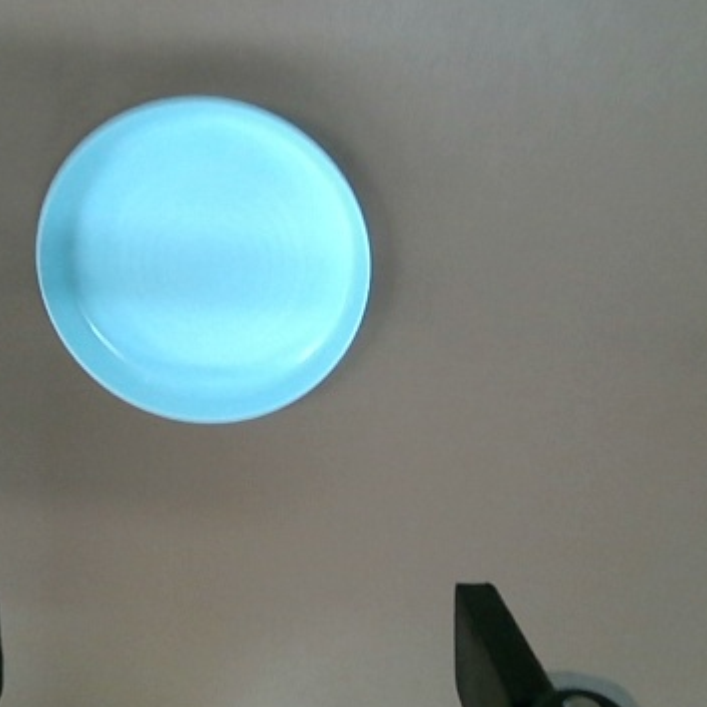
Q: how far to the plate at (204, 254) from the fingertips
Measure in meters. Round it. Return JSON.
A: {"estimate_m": 0.29}
